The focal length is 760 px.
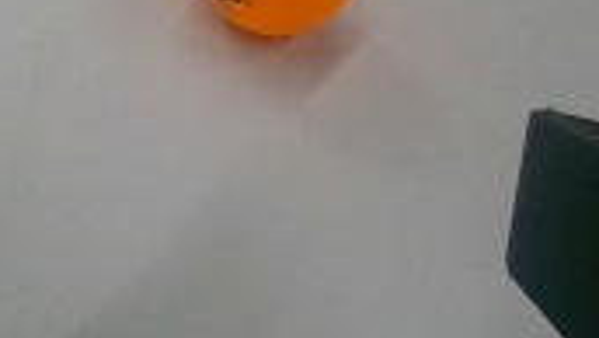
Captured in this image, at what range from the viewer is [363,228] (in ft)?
0.566

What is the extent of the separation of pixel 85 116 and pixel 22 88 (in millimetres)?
16

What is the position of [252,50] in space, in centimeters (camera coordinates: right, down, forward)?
(-1.3, -3.0, 19.4)

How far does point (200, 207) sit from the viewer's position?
0.534 feet

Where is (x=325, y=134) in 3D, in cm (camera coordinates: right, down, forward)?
(0.5, -0.8, 18.5)

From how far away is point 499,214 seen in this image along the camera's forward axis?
18.6 centimetres

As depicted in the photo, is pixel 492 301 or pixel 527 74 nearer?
pixel 492 301

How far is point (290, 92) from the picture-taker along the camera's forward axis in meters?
0.190

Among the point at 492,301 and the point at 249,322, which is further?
the point at 492,301

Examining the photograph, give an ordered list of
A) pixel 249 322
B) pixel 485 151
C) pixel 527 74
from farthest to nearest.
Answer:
1. pixel 527 74
2. pixel 485 151
3. pixel 249 322

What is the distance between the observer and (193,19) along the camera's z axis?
0.641ft

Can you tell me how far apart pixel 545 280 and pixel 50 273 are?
0.089m

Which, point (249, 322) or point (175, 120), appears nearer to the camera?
point (249, 322)

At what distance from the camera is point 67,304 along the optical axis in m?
0.141

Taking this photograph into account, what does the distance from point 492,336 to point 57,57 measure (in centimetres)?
11.5

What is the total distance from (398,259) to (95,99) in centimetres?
7.7

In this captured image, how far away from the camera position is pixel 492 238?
18.2 cm

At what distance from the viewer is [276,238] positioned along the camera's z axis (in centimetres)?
16.4

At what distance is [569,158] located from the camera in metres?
0.097

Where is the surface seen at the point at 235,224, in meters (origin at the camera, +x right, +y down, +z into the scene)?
(-0.014, 0.012, 0.163)

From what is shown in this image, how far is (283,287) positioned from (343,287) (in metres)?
0.013

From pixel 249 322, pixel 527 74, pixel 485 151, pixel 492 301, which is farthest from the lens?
pixel 527 74
